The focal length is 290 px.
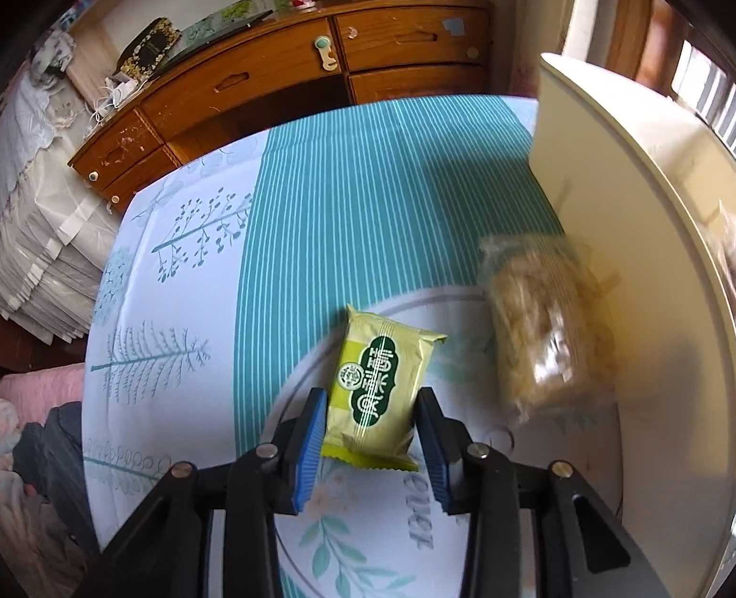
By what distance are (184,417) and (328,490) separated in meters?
0.101

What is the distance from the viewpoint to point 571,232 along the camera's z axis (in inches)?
5.37

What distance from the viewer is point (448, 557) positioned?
95mm

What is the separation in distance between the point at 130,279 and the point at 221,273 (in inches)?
4.78

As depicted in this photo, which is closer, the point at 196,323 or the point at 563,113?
the point at 563,113

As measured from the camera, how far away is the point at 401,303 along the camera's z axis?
15.1cm

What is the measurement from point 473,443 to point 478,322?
0.248ft

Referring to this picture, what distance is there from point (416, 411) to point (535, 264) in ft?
0.279

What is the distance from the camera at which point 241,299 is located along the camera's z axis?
16.9 cm

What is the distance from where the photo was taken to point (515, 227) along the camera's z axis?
0.160 metres

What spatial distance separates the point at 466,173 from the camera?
0.183m

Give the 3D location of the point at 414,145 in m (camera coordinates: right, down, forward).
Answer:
(0.036, -0.120, 0.202)

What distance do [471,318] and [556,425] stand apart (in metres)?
0.073

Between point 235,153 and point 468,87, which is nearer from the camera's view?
point 235,153

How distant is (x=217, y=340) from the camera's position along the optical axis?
0.527 ft

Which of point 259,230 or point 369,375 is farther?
point 259,230

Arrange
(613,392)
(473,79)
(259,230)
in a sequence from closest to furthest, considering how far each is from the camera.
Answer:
(613,392) → (259,230) → (473,79)

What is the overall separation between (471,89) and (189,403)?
810 millimetres

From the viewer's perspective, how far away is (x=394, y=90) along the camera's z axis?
0.565 m

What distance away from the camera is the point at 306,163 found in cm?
21.1

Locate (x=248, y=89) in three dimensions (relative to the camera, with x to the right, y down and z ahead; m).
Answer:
(-0.273, -0.487, 0.497)

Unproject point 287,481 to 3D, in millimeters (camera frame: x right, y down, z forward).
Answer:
(-22, 50, 66)

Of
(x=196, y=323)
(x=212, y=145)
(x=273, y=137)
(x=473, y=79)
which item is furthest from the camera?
(x=212, y=145)
